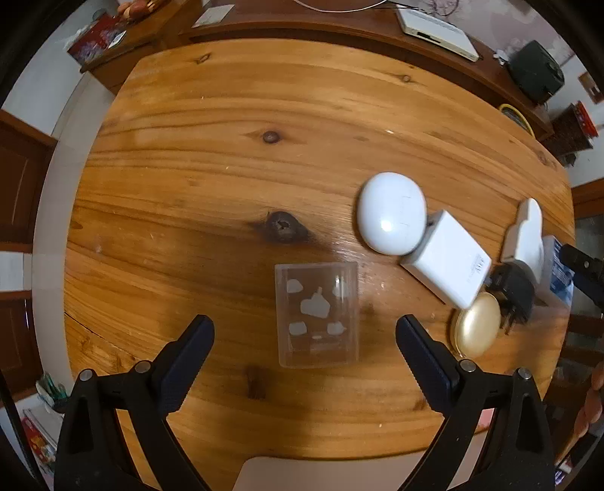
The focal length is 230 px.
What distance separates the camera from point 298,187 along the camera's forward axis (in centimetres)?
15.2

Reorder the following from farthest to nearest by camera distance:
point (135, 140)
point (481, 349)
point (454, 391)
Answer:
1. point (135, 140)
2. point (481, 349)
3. point (454, 391)

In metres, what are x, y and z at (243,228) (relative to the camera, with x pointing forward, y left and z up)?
(0.150, 0.039, 0.016)

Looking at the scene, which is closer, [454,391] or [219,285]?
[454,391]

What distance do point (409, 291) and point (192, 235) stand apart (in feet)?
0.514

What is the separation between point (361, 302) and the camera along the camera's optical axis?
149 millimetres

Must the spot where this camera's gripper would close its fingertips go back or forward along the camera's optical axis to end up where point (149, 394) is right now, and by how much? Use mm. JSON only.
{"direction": "back", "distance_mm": 79}

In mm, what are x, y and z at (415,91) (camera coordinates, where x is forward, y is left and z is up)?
(158, -104, 149)

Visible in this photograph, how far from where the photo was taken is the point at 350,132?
15.5 cm

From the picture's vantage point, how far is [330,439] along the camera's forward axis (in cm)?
14.3

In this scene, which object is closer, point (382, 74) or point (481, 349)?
point (481, 349)

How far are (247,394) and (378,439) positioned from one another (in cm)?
11.9

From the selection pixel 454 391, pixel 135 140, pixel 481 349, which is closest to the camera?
pixel 454 391

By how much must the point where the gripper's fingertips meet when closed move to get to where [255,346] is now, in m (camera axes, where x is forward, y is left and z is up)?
(0.016, 0.032, -0.029)

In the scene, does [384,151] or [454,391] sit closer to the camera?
[454,391]

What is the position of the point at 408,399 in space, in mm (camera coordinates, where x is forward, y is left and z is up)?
(145, -84, -117)

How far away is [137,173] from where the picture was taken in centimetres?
15.1

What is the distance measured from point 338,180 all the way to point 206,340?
0.128 m

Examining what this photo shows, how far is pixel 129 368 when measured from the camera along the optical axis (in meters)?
0.143

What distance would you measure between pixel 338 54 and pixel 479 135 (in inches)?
6.23

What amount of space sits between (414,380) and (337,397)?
0.062 meters

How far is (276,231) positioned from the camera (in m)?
0.150

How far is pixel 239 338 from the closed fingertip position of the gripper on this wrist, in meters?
0.052

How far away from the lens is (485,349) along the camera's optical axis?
0.434 ft

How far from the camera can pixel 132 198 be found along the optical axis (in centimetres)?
15.0

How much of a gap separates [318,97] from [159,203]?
0.490 feet

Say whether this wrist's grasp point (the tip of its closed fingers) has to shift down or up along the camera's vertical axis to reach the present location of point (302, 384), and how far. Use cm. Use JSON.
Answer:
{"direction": "down", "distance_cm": 5.8}
